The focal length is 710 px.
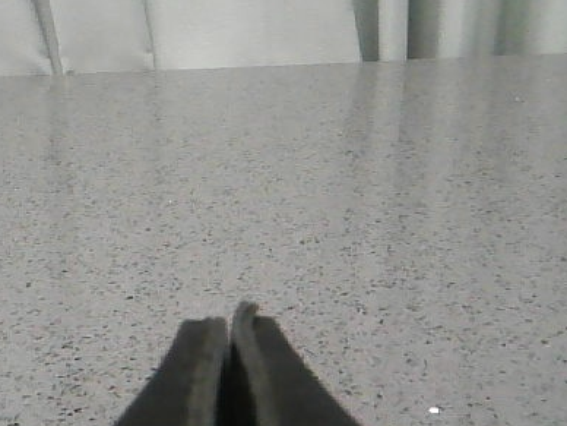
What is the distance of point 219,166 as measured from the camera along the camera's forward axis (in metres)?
0.437

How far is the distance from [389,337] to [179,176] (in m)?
0.195

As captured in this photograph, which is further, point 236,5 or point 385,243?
point 236,5

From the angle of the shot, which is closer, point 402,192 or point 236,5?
point 402,192

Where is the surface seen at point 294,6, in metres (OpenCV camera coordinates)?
(0.010, -0.188, 0.654)

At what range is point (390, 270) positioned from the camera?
0.319m

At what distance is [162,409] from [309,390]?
1.9 cm

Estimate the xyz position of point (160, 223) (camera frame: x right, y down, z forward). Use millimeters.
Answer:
(-63, 5, 365)

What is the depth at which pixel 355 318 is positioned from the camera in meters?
0.284

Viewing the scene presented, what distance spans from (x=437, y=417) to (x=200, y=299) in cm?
10.8

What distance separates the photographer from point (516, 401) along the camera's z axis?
0.786 feet

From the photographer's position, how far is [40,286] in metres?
0.307

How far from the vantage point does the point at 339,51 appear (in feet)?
2.225

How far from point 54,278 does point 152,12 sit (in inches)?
16.06

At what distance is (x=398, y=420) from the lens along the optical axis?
23.0cm

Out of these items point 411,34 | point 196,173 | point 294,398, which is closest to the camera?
point 294,398

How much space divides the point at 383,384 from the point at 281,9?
47.6 cm

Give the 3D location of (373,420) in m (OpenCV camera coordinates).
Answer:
(0.028, 0.065, 0.230)

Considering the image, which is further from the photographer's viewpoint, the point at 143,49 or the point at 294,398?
the point at 143,49

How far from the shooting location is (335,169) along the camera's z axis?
0.429 m

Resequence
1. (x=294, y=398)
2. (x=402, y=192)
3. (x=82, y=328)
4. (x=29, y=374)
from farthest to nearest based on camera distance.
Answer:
(x=402, y=192) > (x=82, y=328) > (x=29, y=374) > (x=294, y=398)

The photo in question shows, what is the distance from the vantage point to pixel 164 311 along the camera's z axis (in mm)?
289

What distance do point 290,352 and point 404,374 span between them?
0.154 meters
